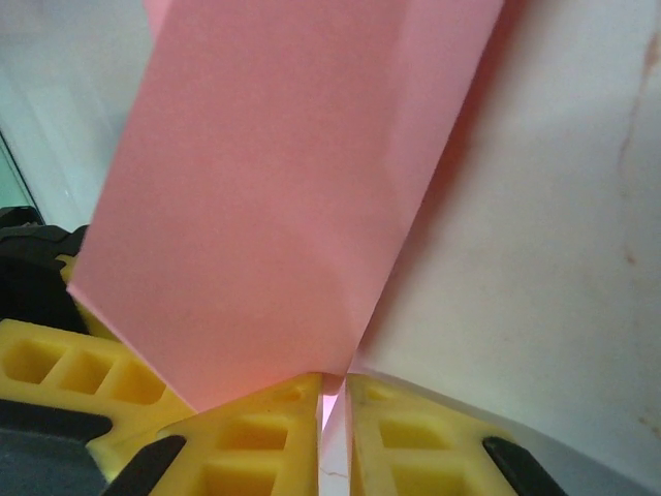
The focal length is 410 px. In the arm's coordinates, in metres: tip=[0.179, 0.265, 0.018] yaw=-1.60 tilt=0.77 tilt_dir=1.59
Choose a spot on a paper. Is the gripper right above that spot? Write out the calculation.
Paper: pixel (258, 207)
Where the gripper would land: (337, 390)
Gap right in the image ≈ -0.005 m
Gap up in the image ≈ 0.049 m
Image right, in the arm's axes = (cos(yaw), sin(yaw)) = (cos(-1.60), sin(-1.60)) = (-0.029, -1.000)
Image up, in the arm's axes = (-sin(yaw), cos(yaw)) = (1.000, -0.029)
Move = gap right × image right + gap up × image up = -0.005 × (-0.029, -1.000) + 0.049 × (1.000, -0.029) = (0.049, 0.004) m
Goal = tip + move = (0.179, 0.265) + (0.049, 0.004) = (0.228, 0.269) m
Distance to move = √(0.049² + 0.004²) = 0.049 m
Lined up (within 0.02 m)? 0.049 ≥ 0.02, so no
